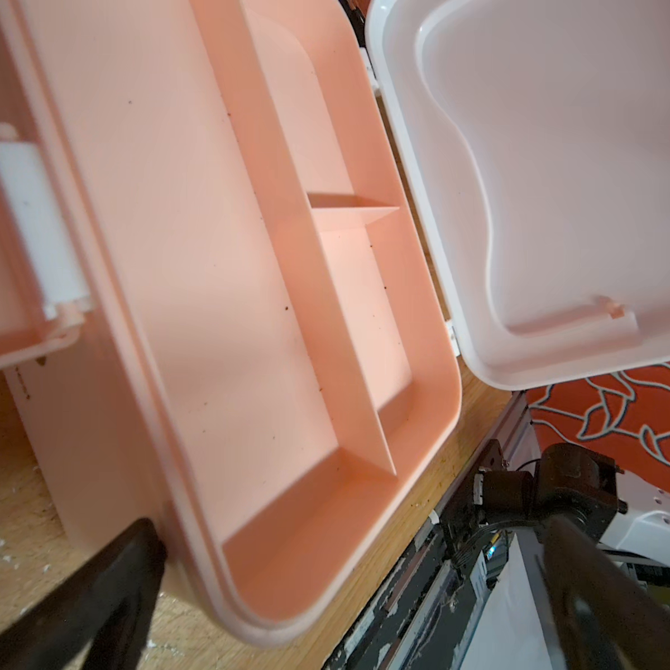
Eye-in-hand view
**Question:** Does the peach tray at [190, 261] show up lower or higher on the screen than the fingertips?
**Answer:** The peach tray at [190, 261] is higher in the picture.

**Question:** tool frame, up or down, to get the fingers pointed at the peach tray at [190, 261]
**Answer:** Move up.

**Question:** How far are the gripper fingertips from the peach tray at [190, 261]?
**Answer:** 9.4 cm in a straight line.

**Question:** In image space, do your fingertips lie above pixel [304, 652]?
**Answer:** Yes.

